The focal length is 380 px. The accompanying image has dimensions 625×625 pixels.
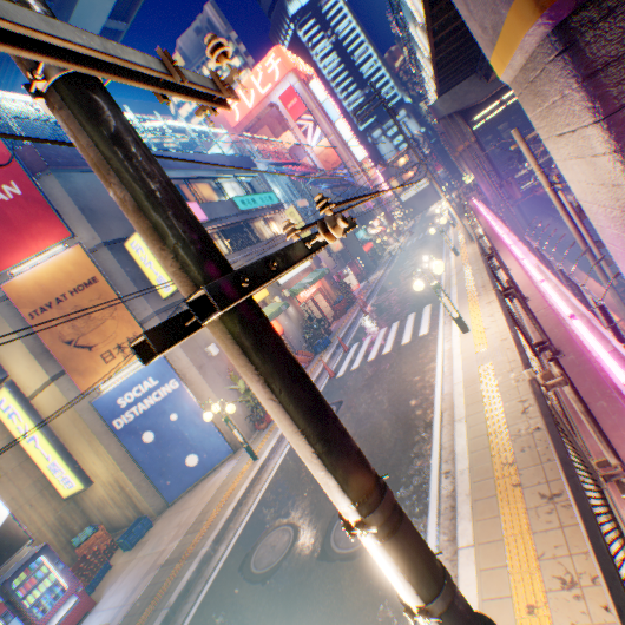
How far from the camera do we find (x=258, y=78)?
55.9 meters

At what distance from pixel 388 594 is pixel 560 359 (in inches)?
157

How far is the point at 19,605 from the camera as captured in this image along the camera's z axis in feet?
28.7

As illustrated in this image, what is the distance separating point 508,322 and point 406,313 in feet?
42.9

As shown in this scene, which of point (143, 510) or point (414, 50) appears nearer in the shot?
point (143, 510)

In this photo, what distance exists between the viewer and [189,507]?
11.8 metres

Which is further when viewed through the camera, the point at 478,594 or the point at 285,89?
the point at 285,89

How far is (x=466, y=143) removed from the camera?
31.4 m

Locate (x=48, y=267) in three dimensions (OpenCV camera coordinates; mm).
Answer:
(-8690, -1520, 12345)

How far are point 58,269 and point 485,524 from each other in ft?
44.8

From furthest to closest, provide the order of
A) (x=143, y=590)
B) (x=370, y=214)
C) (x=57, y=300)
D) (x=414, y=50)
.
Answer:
(x=370, y=214)
(x=414, y=50)
(x=57, y=300)
(x=143, y=590)

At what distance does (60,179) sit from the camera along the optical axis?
1292 centimetres

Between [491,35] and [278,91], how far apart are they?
5916 centimetres

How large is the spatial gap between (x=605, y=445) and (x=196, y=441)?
12.5 metres

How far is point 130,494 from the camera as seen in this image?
13.0 meters

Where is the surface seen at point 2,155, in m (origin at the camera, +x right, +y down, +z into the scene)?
(-10.17, -5.19, 12.19)

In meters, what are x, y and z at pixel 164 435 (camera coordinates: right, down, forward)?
(-5.07, 4.19, 12.99)

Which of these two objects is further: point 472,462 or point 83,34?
point 472,462

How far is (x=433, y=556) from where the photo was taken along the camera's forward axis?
153 cm

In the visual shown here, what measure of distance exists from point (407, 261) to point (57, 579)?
90.8 feet

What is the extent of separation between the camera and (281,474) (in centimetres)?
1045

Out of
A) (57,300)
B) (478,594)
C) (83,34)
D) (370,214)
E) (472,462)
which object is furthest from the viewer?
(370,214)

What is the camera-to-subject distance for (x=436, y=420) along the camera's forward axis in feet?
26.8
